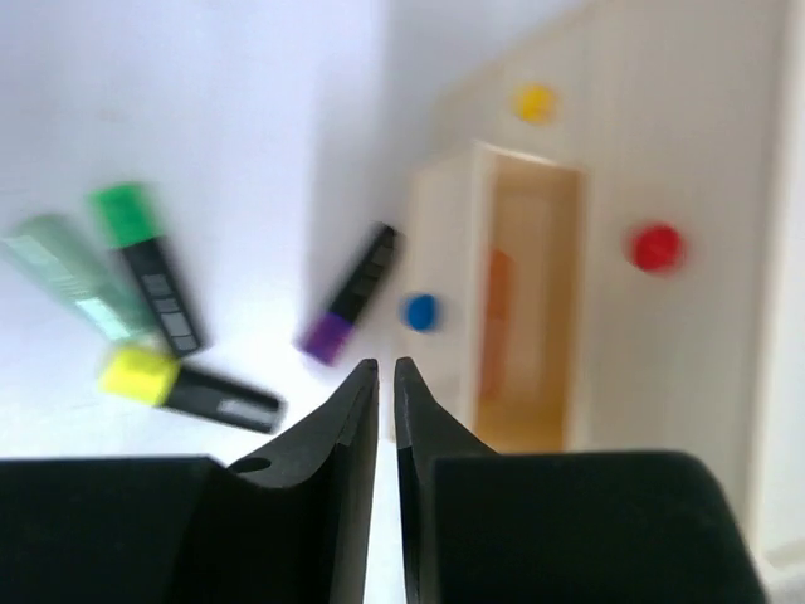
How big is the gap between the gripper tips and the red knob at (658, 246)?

About 11.2 cm

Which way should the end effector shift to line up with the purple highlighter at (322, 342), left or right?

Left

